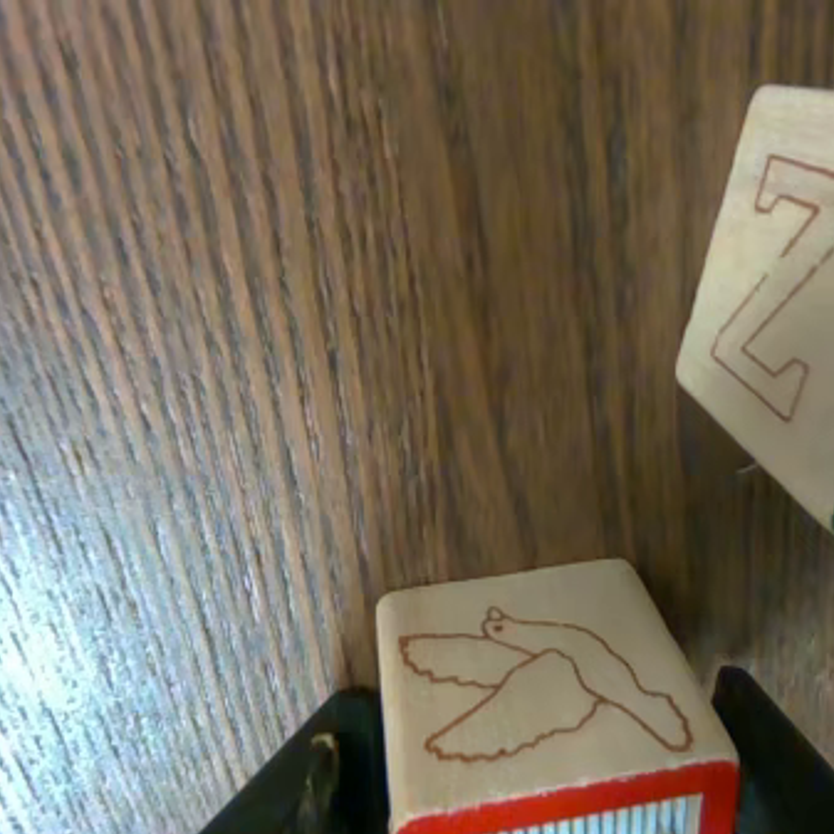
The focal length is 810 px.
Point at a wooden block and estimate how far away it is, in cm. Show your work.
Location: (558, 746)
Endpoints: (387, 743), (718, 720)
Size in pixels = √((718 − 387)² + (743 − 720)²) = 332 px
Actual size ≈ 3.0 cm
Depth = focal length × actual size / size in pixels = 810 × 3.0 / 332 = 7.3 cm
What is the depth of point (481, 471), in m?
0.087
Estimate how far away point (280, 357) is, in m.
0.077
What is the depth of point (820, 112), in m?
0.065
